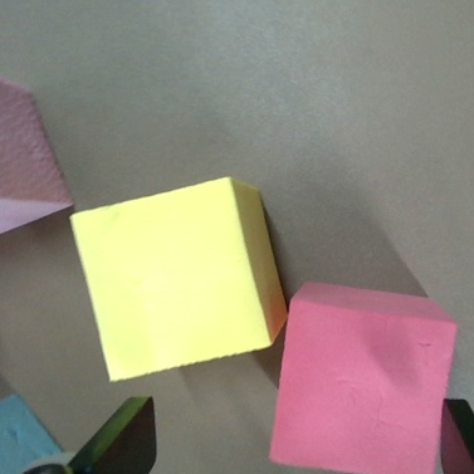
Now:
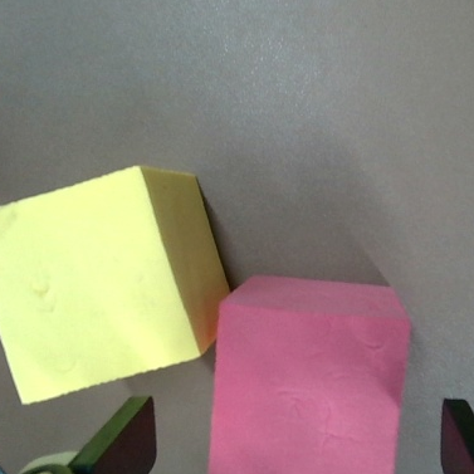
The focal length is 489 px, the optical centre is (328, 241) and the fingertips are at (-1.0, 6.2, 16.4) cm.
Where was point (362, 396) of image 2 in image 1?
[411, 388]
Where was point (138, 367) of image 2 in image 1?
[216, 353]
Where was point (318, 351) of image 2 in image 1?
[374, 346]
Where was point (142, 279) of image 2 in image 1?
[225, 277]
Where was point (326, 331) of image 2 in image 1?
[382, 328]
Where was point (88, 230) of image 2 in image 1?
[181, 230]
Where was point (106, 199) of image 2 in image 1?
[199, 204]
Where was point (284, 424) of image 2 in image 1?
[341, 410]
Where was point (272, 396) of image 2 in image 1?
[332, 384]
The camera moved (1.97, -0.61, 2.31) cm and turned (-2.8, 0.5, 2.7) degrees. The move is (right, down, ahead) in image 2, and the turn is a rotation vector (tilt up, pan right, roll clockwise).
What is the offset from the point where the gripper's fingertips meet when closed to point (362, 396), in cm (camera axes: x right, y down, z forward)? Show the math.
Match in image 1: (411, 388)
Lens distortion: small
Without the rotation = (411, 388) rotated by (2.8, -0.5, -2.7) degrees = (412, 358)
Disparity in x = 412 - 362 = 50 px
Pixels from centre = 412 - 328 = 84 px
Depth = (focal length · move right - pixels from centre · move ahead) / disparity = (489 · 1.97 - 84 · 2.31) / 50 = (963.33 - 194.04) / 50 = 769.29 / 50 = 15.4 cm
Right of the camera = (x - centre x) · depth / focal length = (362 - 328) · 15.4 / 489 = 1.1 cm
Down from the camera = (y - centre y) · depth / focal length = (396 - 241) · 15.4 / 489 = 4.9 cm
Offset = (right, down, depth) - fingertips = (1.1, 4.9, 15.4) - (-1.0, 6.2, 16.4) = (2.1, -1.3, -1.0) cm
Would closing now pinch that exact spot? maybe
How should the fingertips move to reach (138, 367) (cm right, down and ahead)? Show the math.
Match in image 1: (216, 353)
Lens distortion: small
Without the rotation = (216, 353) rotated by (2.8, -0.5, -2.7) degrees = (217, 333)
Disparity in x = 217 - 138 = 79 px
Pixels from centre = 217 - 328 = -111 px
Depth = (focal length · move right - pixels from centre · move ahead) / disparity = (489 · 1.97 - (-111) · 2.31) / 79 = (963.33 - (-256.41)) / 79 = 1219.74 / 79 = 15.4 cm
Right of the camera = (x - centre x) · depth / focal length = (138 - 328) · 15.4 / 489 = -6.0 cm
Down from the camera = (y - centre y) · depth / focal length = (367 - 241) · 15.4 / 489 = 4.0 cm
Offset = (right, down, depth) - fingertips = (-6.0, 4.0, 15.4) - (-1.0, 6.2, 16.4) = (-5.0, -2.2, -1.0) cm
Would closing now pinch that exact spot? no
